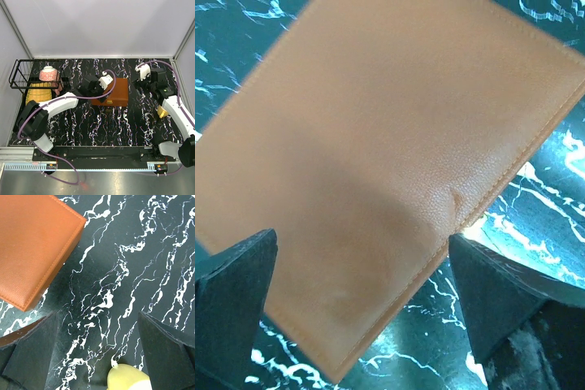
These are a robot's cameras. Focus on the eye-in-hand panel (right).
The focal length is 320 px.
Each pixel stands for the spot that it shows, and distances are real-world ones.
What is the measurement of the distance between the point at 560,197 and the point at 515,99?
0.114m

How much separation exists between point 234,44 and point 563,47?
0.947 ft

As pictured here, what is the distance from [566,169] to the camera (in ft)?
0.856

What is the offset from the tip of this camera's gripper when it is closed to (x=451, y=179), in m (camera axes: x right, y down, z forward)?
(0.049, -0.029, 0.041)

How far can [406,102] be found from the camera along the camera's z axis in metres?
0.195

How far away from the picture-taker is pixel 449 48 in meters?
0.192

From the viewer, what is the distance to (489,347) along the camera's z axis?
0.100 metres

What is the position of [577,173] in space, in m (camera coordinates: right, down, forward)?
(0.147, -0.017, 0.260)

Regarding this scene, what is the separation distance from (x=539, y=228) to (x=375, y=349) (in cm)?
16.2

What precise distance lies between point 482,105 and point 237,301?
160 mm

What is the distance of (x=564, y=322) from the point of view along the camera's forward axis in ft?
0.212

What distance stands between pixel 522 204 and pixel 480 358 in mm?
176

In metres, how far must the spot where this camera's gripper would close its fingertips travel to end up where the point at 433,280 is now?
0.130

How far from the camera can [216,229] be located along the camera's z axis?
0.207 metres

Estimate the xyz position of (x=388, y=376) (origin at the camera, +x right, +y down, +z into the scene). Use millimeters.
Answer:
(-1, 146, 251)

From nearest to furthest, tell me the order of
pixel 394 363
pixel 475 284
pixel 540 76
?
pixel 475 284, pixel 540 76, pixel 394 363

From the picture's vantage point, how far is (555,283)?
0.294 ft

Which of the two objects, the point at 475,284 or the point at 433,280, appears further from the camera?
the point at 433,280

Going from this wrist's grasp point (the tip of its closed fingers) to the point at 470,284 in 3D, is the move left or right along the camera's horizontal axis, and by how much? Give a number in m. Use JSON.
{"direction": "right", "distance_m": 0.043}

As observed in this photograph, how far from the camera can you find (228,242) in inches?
8.04

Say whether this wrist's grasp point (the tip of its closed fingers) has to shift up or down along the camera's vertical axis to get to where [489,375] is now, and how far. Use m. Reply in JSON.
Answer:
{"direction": "down", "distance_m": 0.036}

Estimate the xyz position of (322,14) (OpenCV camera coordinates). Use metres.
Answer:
(-0.045, -0.120, 0.207)

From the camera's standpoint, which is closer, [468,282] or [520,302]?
[520,302]

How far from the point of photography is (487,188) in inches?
7.27

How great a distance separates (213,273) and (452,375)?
224 millimetres

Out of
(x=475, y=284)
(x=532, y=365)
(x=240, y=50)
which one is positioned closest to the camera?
(x=532, y=365)

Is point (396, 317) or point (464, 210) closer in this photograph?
point (464, 210)
